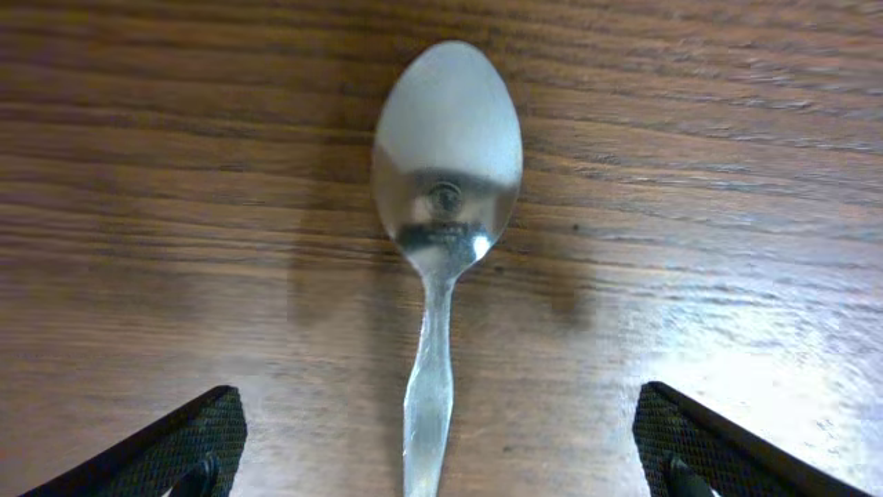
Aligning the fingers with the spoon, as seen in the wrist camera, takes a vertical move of 0.048 metres up.
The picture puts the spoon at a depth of 0.084 metres.
